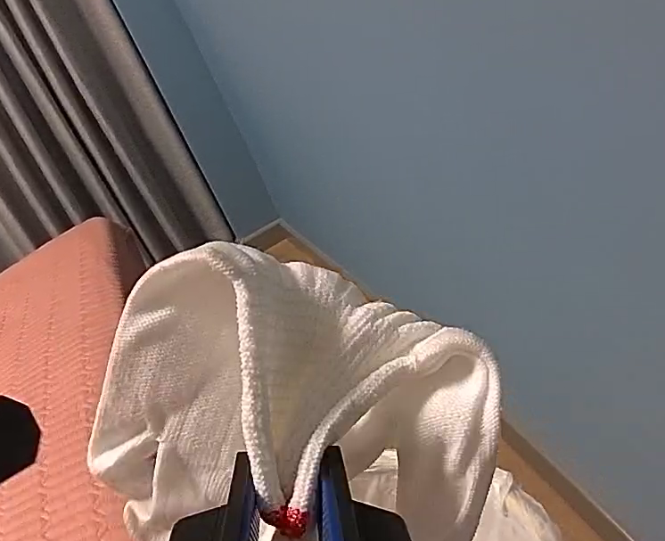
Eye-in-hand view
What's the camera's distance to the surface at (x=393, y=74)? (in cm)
Maybe 68.4 cm.
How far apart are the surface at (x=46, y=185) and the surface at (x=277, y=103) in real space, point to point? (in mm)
The distance is about 829 mm.
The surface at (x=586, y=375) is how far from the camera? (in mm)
Roughly 625 mm.
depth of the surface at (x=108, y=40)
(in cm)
Roughly 150.4 cm from the viewpoint.
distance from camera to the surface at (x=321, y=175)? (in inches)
Its depth is about 47.4 in.
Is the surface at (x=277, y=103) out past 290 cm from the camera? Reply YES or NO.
NO
